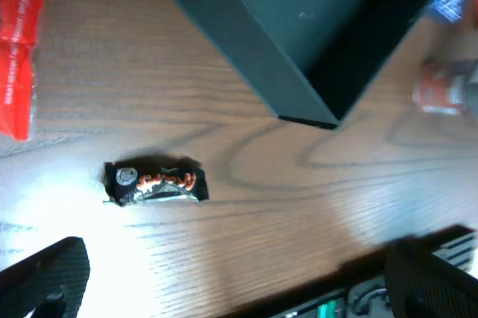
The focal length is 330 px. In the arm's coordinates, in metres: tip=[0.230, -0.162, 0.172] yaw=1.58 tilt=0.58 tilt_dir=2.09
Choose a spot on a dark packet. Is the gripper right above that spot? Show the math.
Dark packet: pixel (139, 183)
Spot straight below the gripper: (116, 145)
Gap right in the image: about 0.011 m
Gap up in the image: about -0.026 m
Image right, in the arm's axes = (cos(yaw), sin(yaw)) = (cos(1.58), sin(1.58)) = (-0.009, 1.000)
Image up, in the arm's axes = (-sin(yaw), cos(yaw)) = (-1.000, -0.009)
Move = gap right * image right + gap up * image up = 0.011 * (-0.009, 1.000) + (-0.026) * (-1.000, -0.009) = (0.026, 0.011) m
Goal = tip + move = (0.230, -0.162) + (0.026, 0.011) = (0.256, -0.151) m
Length of the move = sqrt(0.026^2 + 0.011^2) = 0.028 m
Lined up (within 0.02 m)? 0.028 >= 0.02, so no
